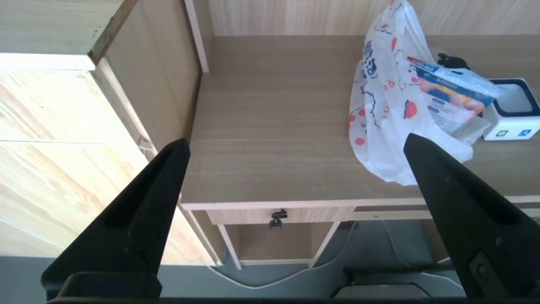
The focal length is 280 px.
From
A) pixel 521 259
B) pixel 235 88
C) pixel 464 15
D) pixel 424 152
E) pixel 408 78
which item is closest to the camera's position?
pixel 521 259

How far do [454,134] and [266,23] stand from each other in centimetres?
49.4

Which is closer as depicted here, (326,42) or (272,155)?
(272,155)

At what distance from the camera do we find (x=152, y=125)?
0.424m

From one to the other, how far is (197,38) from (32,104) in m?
0.328

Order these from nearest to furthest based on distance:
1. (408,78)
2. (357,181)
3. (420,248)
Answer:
(408,78) < (357,181) < (420,248)

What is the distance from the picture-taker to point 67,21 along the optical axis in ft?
1.014

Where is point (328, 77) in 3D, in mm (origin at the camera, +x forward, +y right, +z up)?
(648, 143, 191)

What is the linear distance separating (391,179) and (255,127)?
27.0cm

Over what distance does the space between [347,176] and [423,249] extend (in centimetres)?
87.5

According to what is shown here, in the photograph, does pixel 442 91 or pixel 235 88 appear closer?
pixel 442 91

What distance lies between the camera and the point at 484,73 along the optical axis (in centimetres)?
66.7

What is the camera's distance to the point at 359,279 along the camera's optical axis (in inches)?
42.71

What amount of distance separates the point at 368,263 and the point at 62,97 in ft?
3.672

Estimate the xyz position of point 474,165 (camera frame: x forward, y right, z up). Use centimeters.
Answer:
(52.3, 39.1, -1.1)

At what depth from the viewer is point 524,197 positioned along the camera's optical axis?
1.602 feet

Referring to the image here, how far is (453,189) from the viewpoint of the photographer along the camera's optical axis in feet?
0.309

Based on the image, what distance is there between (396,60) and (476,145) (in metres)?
0.253

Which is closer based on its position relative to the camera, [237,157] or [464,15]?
[237,157]

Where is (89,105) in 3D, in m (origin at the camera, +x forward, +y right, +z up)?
(0.335, -0.214, 0.066)

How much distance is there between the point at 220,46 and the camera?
705 mm

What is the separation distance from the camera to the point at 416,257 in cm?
111.9

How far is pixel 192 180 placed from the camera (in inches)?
19.50
